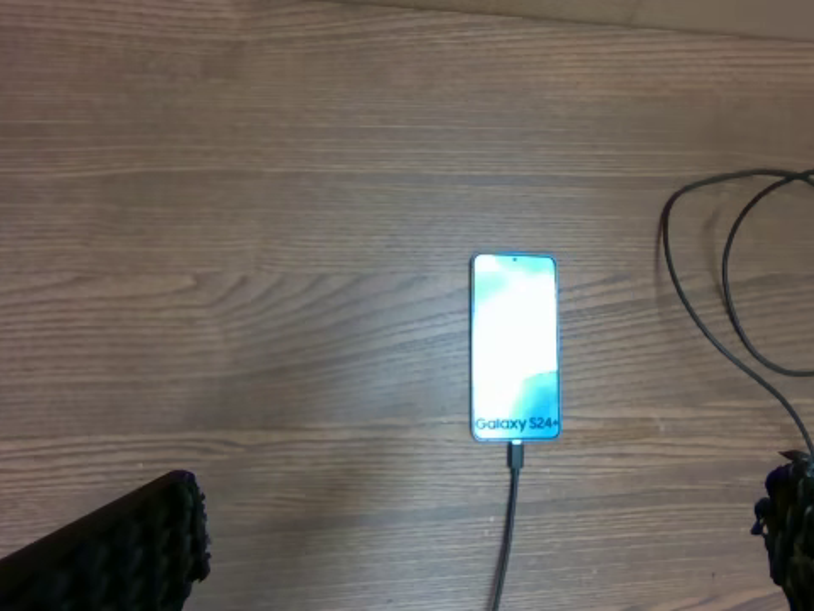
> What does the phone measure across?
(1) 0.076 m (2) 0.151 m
1
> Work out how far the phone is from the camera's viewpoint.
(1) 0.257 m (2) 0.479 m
2
